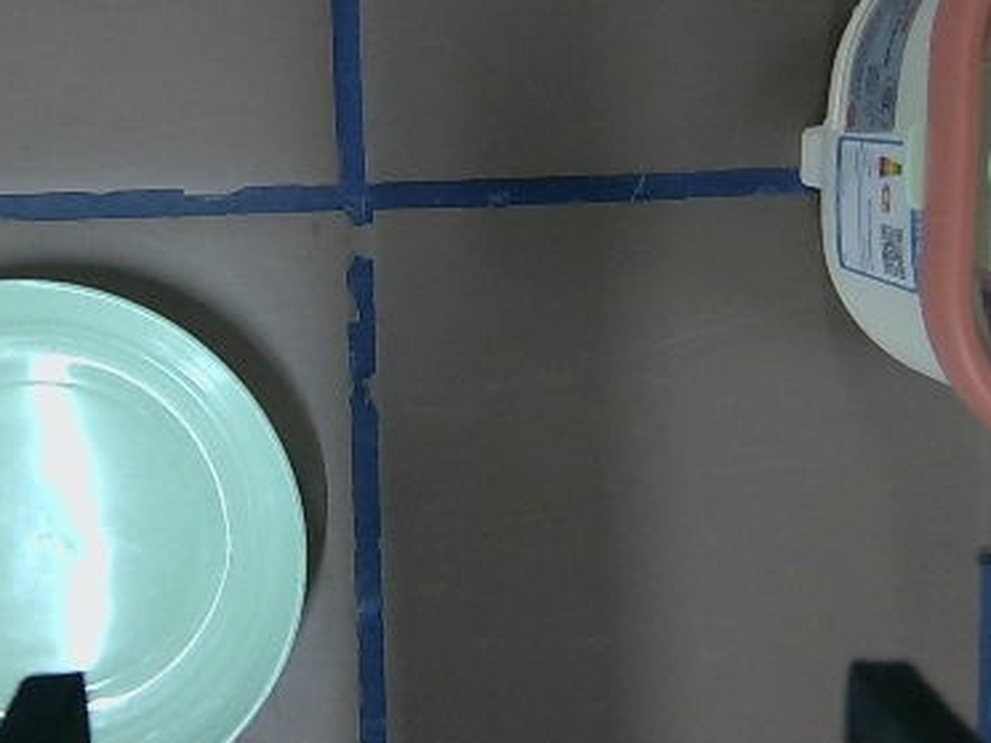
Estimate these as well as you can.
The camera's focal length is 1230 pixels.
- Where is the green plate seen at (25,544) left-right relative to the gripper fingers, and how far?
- Around 14.0 centimeters to the left.
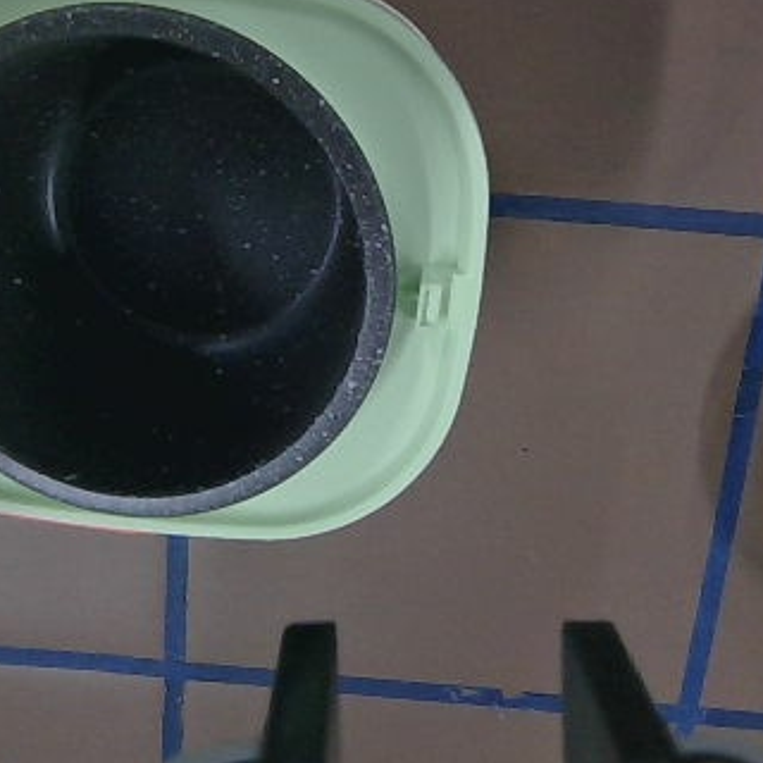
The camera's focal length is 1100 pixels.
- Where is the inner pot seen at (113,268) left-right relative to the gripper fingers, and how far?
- Around 11.2 centimeters to the left.
